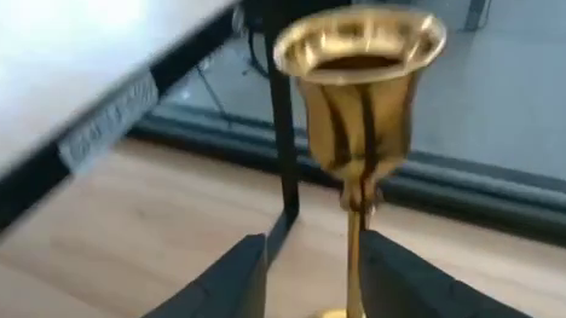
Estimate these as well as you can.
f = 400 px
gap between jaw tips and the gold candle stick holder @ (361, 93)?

The gap is 4.5 centimetres.

